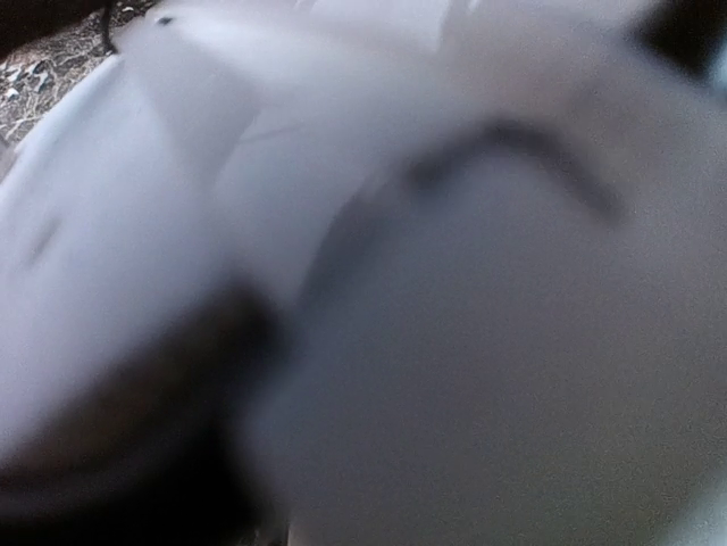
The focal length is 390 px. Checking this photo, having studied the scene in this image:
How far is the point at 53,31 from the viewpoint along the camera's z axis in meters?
0.133

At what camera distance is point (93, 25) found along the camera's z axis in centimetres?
14.2
